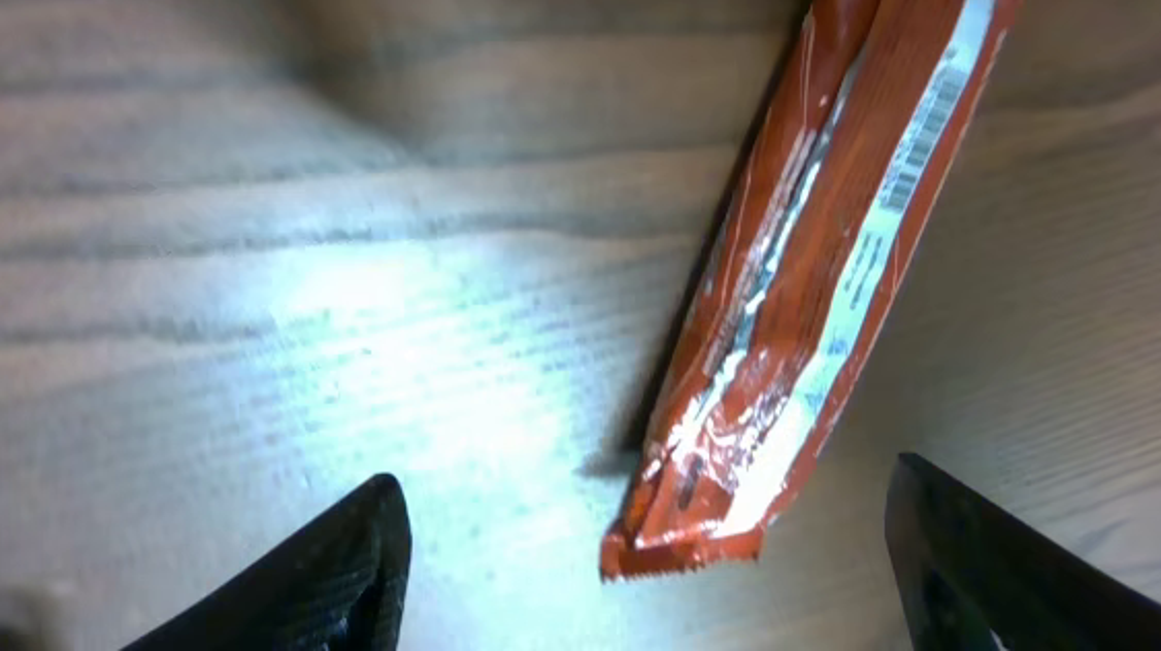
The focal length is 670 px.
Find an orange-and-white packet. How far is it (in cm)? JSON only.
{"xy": [912, 13], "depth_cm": 13.8}
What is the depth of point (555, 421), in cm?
17.6
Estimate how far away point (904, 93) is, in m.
0.142
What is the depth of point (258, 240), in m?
0.134
